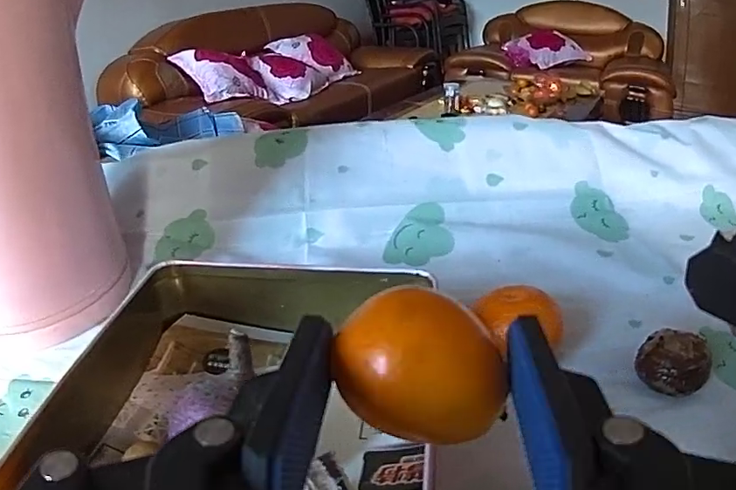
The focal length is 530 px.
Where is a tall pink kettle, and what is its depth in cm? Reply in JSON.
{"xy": [24, 242], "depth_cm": 24.2}
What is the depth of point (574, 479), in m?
0.070
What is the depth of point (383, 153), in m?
0.424
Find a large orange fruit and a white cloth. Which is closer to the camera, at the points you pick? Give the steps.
Large orange fruit: pixel (416, 368), depth ≈ 10.3 cm
White cloth: pixel (625, 230), depth ≈ 39.2 cm
Depths: 10.3 < 39.2
Closer to the camera: large orange fruit
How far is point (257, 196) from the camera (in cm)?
39.3
